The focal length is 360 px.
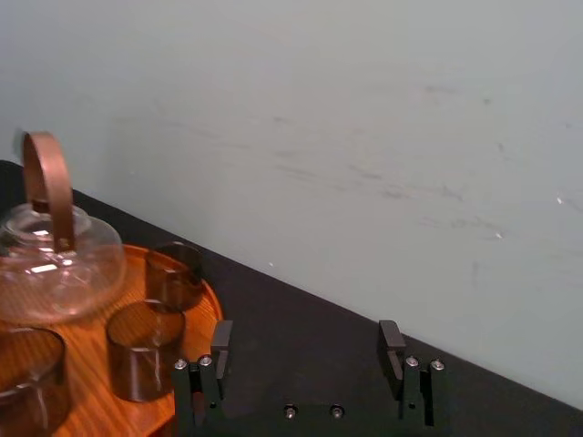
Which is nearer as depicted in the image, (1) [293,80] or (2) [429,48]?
(2) [429,48]

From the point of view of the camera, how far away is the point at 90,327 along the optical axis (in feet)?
1.216

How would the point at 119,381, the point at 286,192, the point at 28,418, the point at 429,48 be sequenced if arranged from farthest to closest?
the point at 286,192
the point at 429,48
the point at 119,381
the point at 28,418

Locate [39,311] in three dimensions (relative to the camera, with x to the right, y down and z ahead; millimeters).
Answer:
(-245, 85, 343)

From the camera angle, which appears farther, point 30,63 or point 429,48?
point 30,63

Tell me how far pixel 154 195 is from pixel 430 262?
45.2 centimetres

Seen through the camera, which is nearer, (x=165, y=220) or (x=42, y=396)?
(x=42, y=396)

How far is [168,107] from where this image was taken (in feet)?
1.792

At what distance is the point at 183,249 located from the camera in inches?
17.29

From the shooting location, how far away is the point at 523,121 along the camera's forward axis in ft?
1.118

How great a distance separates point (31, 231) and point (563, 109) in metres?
0.519

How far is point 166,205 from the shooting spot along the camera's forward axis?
60.5 cm

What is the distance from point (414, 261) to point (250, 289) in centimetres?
21.4

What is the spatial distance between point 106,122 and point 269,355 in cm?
50.1

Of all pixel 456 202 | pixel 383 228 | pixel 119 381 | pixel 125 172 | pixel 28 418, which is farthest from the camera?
pixel 125 172

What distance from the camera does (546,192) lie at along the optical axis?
34.9 centimetres

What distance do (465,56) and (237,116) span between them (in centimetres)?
28.6

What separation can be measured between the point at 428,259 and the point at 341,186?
13.6cm

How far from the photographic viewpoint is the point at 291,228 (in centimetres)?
49.7

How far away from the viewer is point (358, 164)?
430 mm

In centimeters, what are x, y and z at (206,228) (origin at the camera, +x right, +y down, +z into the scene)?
(-13.9, 0.7, 57.4)

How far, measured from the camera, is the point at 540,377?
395mm

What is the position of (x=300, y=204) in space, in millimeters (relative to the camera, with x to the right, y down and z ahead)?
(9, -26, 481)
